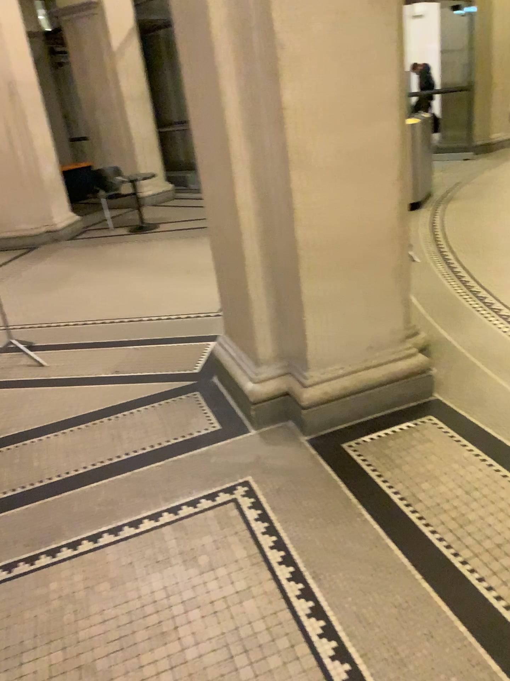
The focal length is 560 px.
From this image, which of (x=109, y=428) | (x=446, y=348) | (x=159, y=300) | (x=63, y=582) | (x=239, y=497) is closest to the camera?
(x=63, y=582)

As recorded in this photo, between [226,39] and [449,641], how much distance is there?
2.28 metres

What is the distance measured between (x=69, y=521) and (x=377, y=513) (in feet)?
4.08

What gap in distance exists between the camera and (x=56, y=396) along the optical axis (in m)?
3.42

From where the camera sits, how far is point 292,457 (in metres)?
2.53

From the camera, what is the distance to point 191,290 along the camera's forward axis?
5.00 meters

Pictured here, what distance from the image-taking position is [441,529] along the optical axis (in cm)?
201

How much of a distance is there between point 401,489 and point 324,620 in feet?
2.19

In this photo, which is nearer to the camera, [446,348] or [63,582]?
[63,582]

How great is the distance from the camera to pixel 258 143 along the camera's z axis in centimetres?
239

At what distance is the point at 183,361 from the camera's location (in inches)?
144

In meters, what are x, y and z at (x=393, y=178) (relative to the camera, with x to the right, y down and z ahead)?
(0.61, -0.68, 2.47)

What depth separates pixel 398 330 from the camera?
110 inches

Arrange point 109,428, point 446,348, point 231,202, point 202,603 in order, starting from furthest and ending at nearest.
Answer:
point 446,348 > point 109,428 > point 231,202 > point 202,603

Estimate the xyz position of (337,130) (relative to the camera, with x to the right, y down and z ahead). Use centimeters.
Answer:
(34, -83, 232)

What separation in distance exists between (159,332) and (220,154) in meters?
1.88

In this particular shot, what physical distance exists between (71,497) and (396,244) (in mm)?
1845

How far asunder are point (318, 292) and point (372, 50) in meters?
1.00

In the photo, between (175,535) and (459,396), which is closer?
(175,535)

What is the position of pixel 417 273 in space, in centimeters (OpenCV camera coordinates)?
(132, -48, 457)

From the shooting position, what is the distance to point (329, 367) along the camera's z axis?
8.84 feet

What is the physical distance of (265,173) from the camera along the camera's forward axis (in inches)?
95.6

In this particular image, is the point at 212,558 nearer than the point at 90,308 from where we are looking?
Yes
